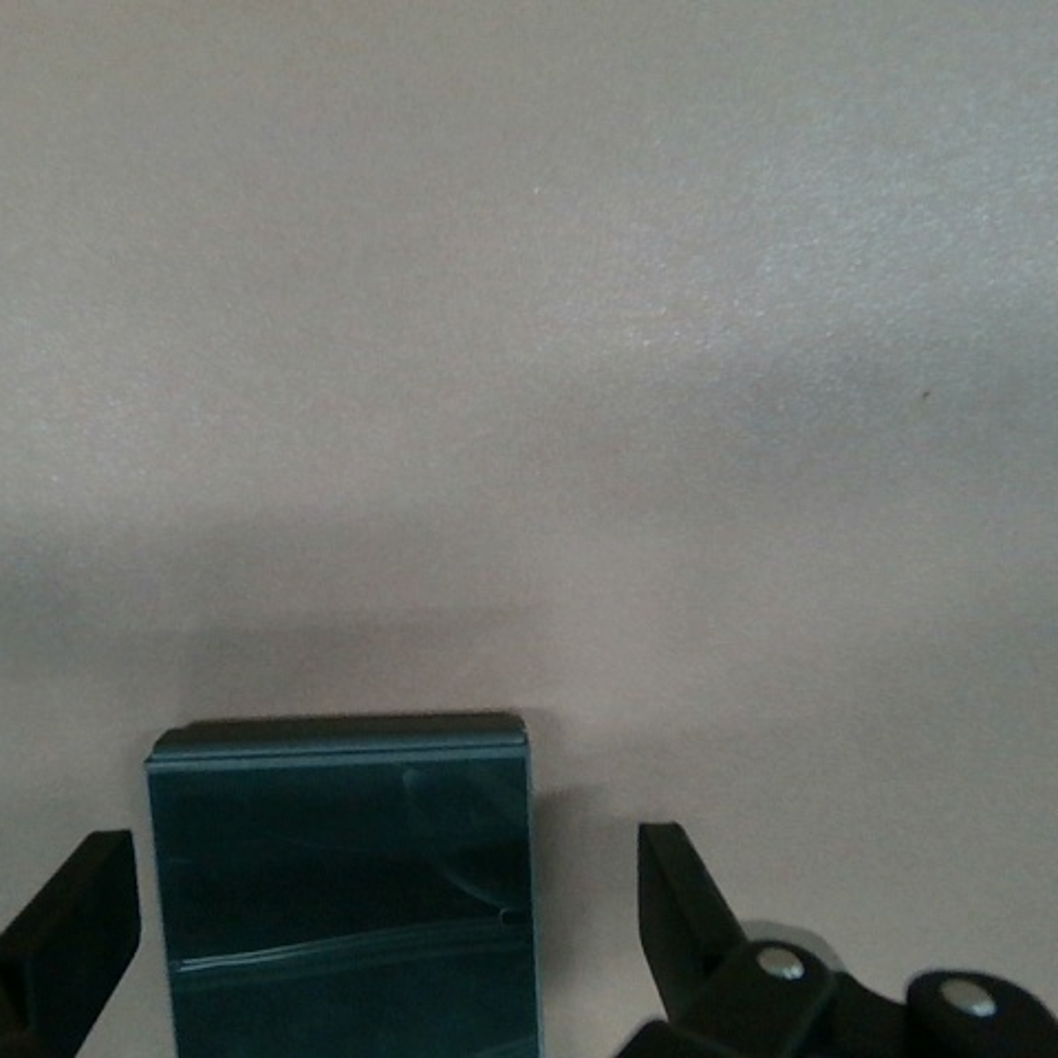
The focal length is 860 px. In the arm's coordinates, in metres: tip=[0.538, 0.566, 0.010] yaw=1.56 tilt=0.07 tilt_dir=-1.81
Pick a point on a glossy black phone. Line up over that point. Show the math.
Glossy black phone: at (340, 882)
Spot straight below the gripper: (388, 842)
Error right in the image ≈ -0.007 m
Error up in the image ≈ -0.001 m
Image right, in the arm's axes = (cos(yaw), sin(yaw)) = (cos(1.56), sin(1.56)) = (0.011, 1.000)
Image up, in the arm's axes = (-sin(yaw), cos(yaw)) = (-1.000, 0.011)
Move = error right × image right + error up × image up = -0.007 × (0.011, 1.000) + (-0.001) × (-1.000, 0.011) = (0.001, -0.007) m
New position = tip + move = (0.538, 0.566) + (0.001, -0.007) = (0.539, 0.559) m
Length of the move = √(0.001² + (-0.007)²) = 0.007 m
Lined up to begin with (within 0.02 m)? 0.007 < 0.02, so yes
